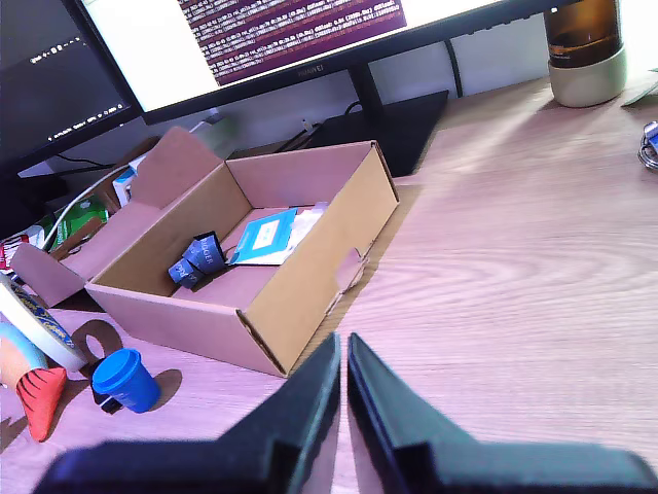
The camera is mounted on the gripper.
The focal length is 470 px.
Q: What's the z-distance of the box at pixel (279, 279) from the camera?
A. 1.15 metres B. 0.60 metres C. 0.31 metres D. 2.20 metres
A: C
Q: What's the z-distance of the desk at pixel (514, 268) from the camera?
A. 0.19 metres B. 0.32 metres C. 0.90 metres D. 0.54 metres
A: B
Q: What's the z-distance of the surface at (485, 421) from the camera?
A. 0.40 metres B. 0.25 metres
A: B
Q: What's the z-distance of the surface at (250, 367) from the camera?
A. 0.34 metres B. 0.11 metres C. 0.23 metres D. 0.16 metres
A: A
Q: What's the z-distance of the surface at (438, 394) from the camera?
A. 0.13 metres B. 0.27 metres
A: B
